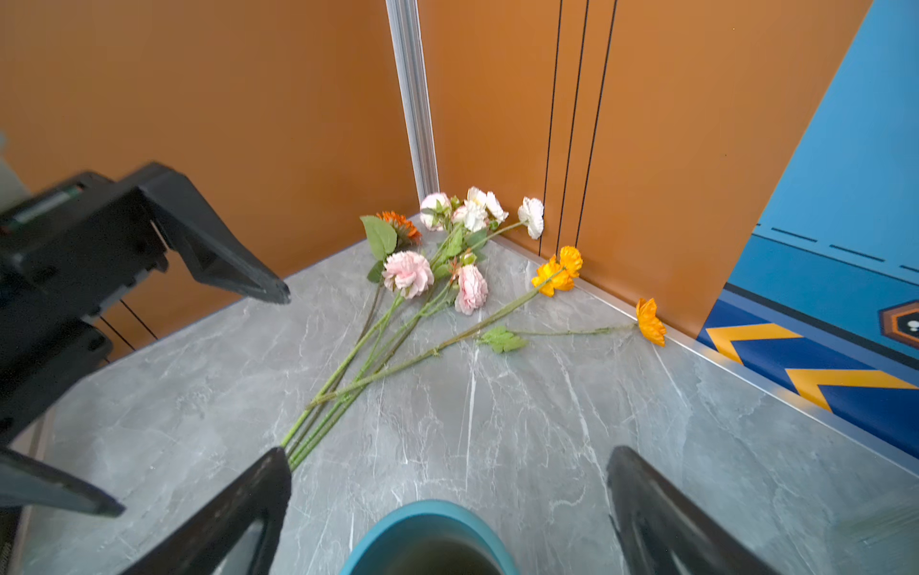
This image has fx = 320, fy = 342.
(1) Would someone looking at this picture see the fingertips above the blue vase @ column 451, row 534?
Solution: yes
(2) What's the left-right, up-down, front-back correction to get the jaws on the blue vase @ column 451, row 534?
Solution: right 0.3 cm, then down 6.9 cm, then forward 1.7 cm
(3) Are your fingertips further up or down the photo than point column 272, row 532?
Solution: up
